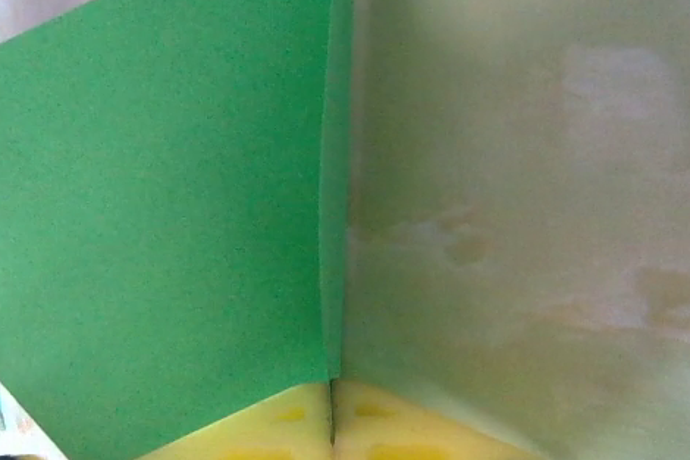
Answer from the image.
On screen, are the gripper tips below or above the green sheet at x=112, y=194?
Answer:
Below
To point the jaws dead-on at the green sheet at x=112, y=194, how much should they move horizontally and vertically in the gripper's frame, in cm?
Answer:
Left by 3.7 cm, up by 2.9 cm
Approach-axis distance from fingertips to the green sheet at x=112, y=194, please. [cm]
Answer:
Around 1.9 cm
